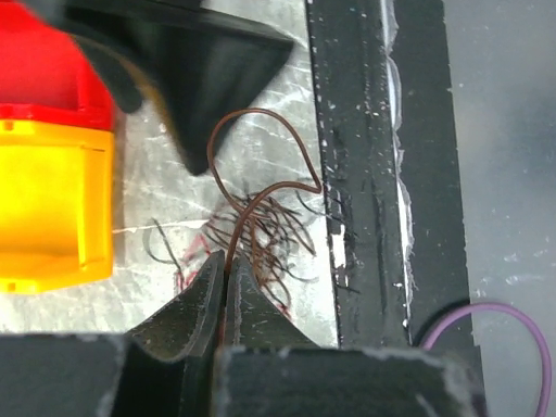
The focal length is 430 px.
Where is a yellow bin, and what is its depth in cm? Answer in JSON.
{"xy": [7, 209], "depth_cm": 37.3}
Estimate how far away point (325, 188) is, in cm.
37.4
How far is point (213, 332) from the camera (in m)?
0.082
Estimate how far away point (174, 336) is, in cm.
7.9
